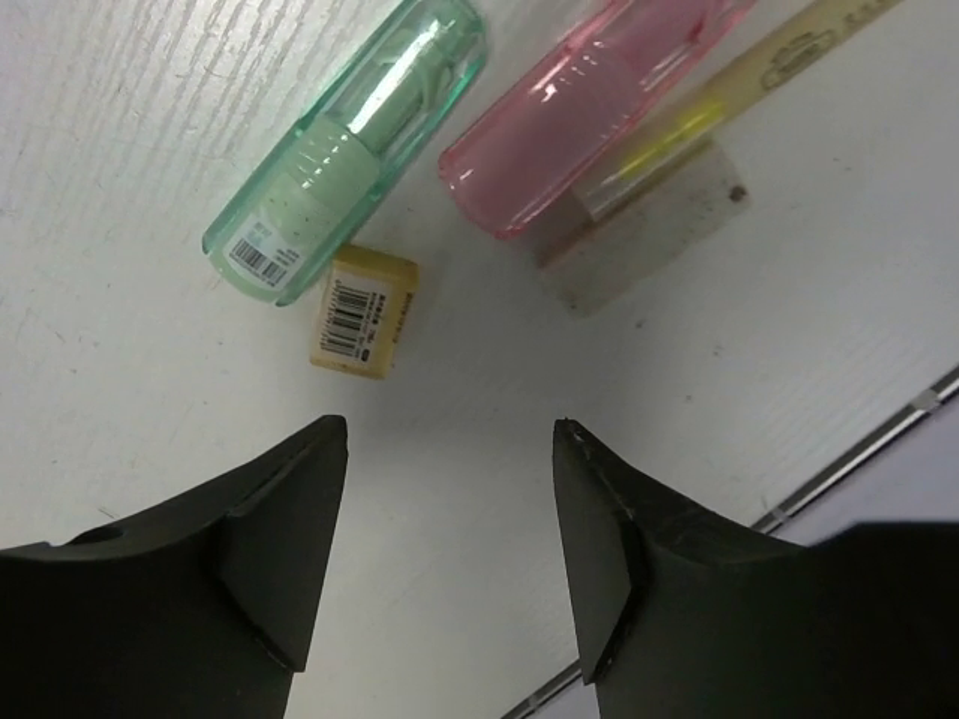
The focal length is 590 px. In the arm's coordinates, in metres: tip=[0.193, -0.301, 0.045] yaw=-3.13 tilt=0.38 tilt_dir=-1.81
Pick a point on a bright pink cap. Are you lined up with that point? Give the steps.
Bright pink cap: at (615, 66)
Where the gripper would land: (440, 366)
Error right in the picture ≈ 0.040 m
Error up in the picture ≈ 0.082 m
Picture right, in the arm's axes = (cos(yaw), sin(yaw)) = (cos(-3.13), sin(-3.13)) = (-1.000, -0.012)
Picture up, in the arm's axes = (-sin(yaw), cos(yaw)) = (0.012, -1.000)
Move = error right × picture right + error up × picture up = 0.040 × (-1.000, -0.012) + 0.082 × (0.012, -1.000) = (-0.039, -0.082) m
New position = tip + move = (0.193, -0.301) + (-0.039, -0.082) = (0.154, -0.383) m
Length of the move = √((-0.039)² + (-0.082)²) = 0.091 m
Lined up (within 0.02 m)? 0.091 ≥ 0.02, so no
